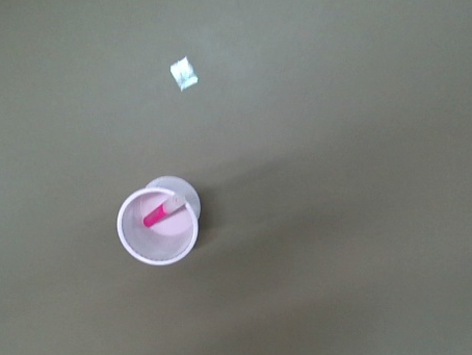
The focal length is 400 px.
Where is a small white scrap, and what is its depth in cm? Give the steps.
Pixel: (184, 74)
Endpoints: (177, 61), (191, 86)
Apparent span = √((191 − 177)² + (86 − 61)²) = 29 px
True span ≈ 3.3 cm
Distance from the camera = focal length × true span / apparent span = 400 × 3.3 / 29 = 45.5 cm
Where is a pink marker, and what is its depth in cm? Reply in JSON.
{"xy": [163, 213], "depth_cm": 51.5}
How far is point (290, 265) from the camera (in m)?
0.56
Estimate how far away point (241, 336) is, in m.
0.60
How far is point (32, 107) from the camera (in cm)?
49.5
